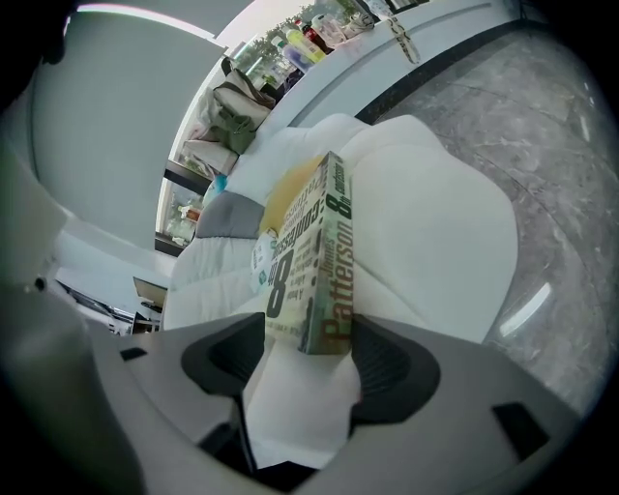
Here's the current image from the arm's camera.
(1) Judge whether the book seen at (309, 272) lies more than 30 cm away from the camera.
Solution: No.
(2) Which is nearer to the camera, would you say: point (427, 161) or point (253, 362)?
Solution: Point (253, 362).
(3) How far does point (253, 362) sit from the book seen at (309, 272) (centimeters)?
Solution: 7.7 cm.
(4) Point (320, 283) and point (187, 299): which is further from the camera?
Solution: Point (187, 299).
